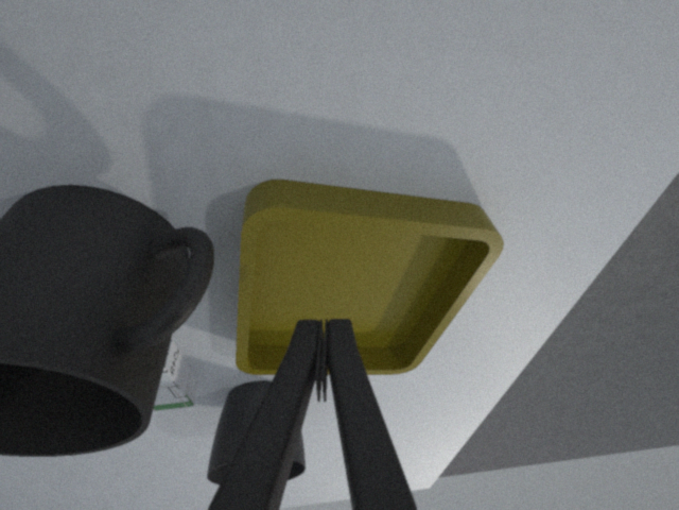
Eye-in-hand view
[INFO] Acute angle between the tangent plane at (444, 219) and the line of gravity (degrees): 1
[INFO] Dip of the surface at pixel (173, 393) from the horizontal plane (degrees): 0
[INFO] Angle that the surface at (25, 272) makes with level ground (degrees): 90
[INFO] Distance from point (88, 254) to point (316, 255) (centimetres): 11.4
